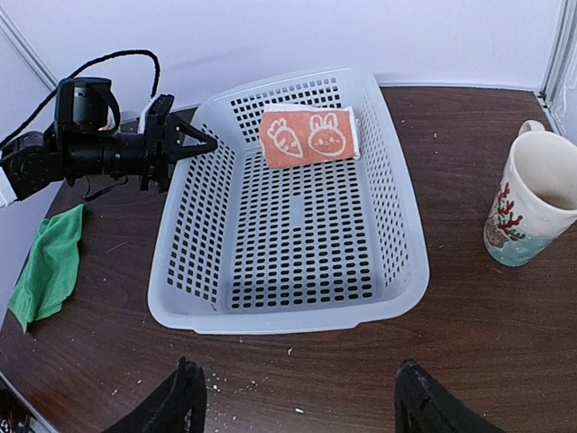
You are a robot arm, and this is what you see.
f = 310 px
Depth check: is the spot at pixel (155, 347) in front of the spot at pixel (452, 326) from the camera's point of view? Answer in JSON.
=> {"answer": false}
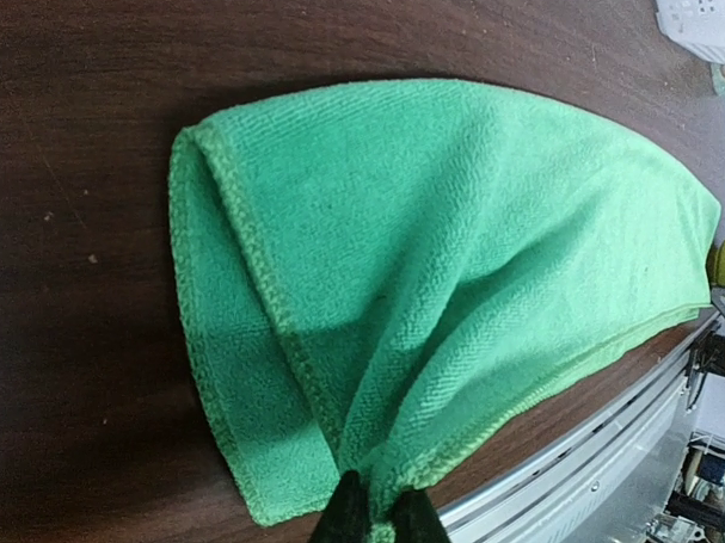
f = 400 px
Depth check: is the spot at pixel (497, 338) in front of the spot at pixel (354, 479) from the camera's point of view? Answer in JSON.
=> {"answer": false}
